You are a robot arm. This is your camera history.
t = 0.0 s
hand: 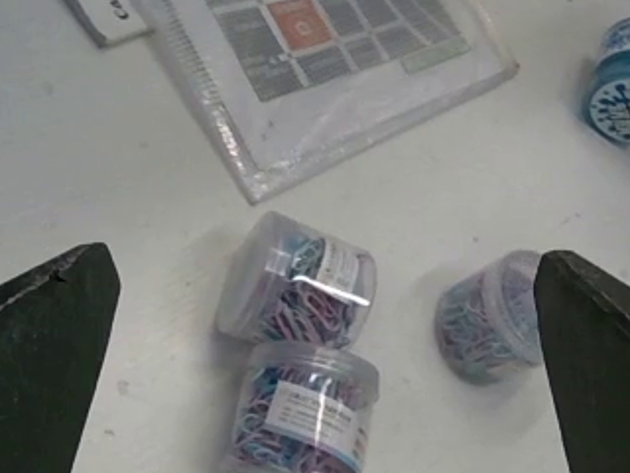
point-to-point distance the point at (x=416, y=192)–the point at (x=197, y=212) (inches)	5.3
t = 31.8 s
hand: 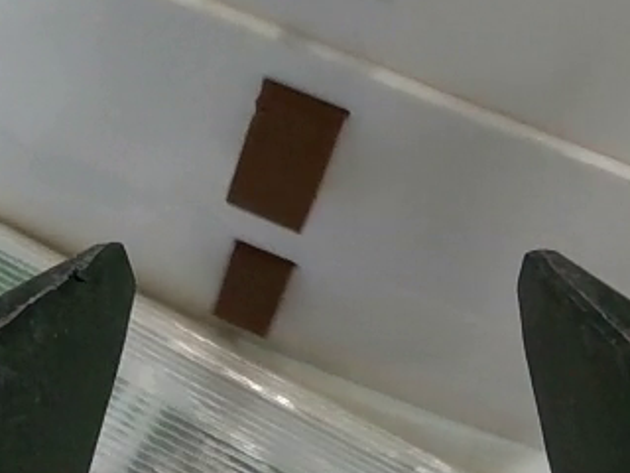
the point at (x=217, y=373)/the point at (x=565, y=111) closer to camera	point at (x=565, y=111)
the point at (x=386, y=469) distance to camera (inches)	10.4
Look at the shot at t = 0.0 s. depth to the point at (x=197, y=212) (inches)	15.4
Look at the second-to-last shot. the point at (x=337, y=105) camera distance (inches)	17.7
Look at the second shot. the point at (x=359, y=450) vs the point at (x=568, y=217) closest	point at (x=568, y=217)
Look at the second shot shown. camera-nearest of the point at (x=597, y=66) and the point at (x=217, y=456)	point at (x=597, y=66)
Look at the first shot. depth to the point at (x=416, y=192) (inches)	17.9
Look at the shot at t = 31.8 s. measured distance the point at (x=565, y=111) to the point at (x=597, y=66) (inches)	0.5
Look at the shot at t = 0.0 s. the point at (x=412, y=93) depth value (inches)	18.9
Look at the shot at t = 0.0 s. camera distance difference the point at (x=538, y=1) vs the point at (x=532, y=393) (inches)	5.8
